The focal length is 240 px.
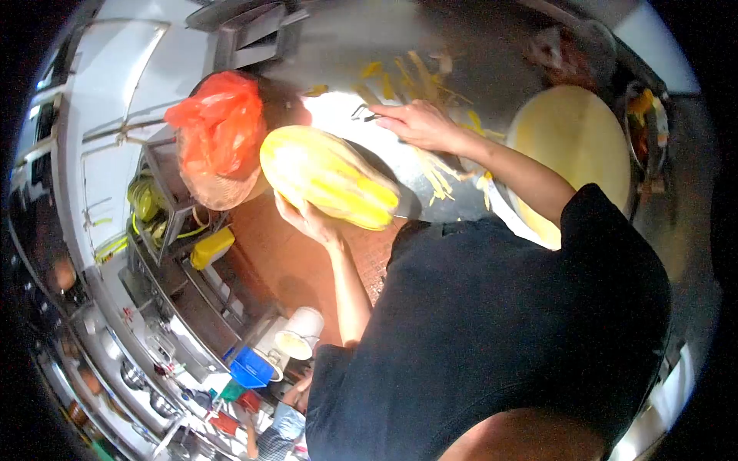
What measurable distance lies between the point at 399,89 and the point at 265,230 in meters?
1.574

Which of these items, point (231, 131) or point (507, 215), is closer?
point (231, 131)

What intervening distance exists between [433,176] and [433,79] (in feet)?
0.773

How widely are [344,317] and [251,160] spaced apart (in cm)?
42.6

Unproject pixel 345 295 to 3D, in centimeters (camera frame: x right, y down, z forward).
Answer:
(-4.6, 13.2, 46.1)

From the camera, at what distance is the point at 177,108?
44.2cm

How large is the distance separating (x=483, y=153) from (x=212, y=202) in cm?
70.5

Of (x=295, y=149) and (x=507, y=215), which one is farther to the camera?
(x=507, y=215)

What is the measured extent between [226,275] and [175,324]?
1.026m

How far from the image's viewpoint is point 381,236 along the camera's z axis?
1598 millimetres

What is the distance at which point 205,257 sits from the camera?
1.657m

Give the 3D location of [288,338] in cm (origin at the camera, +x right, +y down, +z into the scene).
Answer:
(-61.3, 83.5, 160.6)

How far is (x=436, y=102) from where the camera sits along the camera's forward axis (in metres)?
0.465

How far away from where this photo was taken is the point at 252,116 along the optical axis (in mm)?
415

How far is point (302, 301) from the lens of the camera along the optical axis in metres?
1.844

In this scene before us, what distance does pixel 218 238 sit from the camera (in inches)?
67.46

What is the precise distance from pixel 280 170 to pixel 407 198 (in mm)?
313

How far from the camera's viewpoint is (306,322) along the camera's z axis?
163.3 cm

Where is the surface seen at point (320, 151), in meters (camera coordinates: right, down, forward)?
(-0.086, -0.142, 0.407)

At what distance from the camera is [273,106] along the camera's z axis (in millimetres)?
547
